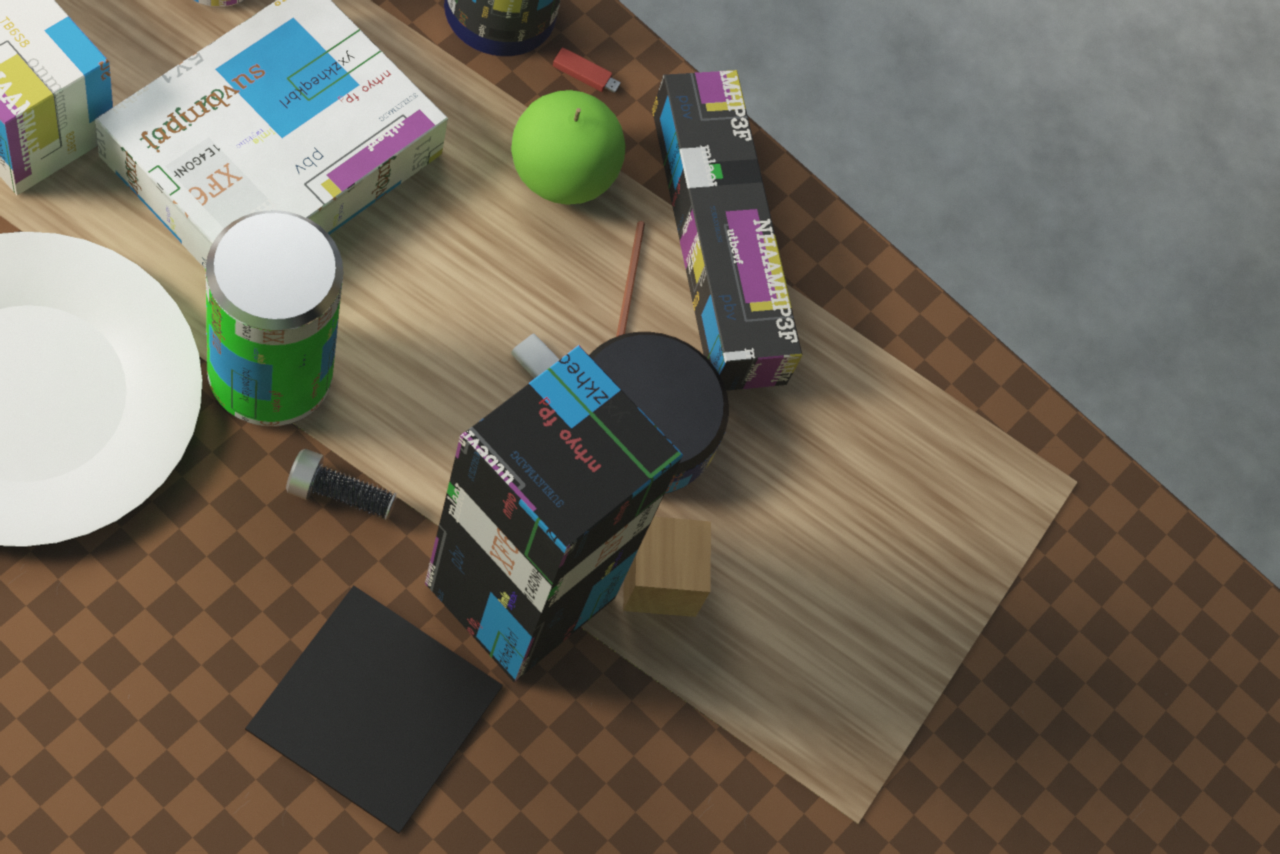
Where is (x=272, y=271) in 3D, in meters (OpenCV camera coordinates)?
(-0.178, -0.075, 1.061)

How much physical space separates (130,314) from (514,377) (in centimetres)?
20.7

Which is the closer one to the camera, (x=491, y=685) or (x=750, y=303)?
(x=491, y=685)

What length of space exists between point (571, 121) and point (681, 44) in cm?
98.6

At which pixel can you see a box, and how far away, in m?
(547, 511), 0.958 m

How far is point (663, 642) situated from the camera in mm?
1147

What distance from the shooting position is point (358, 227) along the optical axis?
3.992 feet

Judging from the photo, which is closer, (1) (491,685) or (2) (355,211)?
(1) (491,685)

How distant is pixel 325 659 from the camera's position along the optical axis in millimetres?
1110

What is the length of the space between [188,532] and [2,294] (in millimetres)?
164

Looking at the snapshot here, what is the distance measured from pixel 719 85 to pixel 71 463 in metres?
0.42

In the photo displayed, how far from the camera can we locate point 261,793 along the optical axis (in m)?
1.08

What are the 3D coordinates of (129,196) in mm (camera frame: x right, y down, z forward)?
(-280, -126, 1200)

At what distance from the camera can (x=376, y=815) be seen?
108.2 centimetres

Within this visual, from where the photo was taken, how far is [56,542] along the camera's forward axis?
1115 millimetres

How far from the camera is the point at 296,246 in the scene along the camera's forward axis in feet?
3.50

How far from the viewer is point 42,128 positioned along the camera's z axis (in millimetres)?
1153
